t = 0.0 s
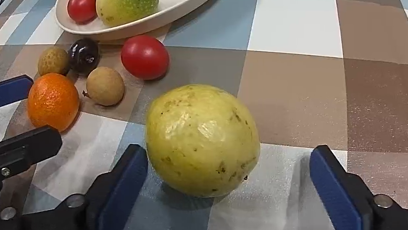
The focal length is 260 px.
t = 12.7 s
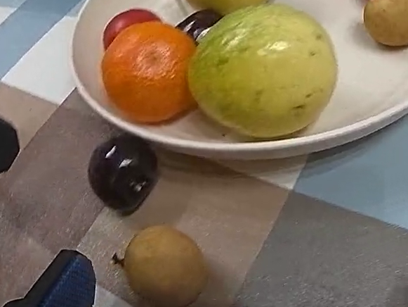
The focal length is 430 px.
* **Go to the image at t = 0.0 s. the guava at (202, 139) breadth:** 0.051 m
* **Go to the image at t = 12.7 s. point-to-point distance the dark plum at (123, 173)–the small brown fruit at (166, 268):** 0.048 m
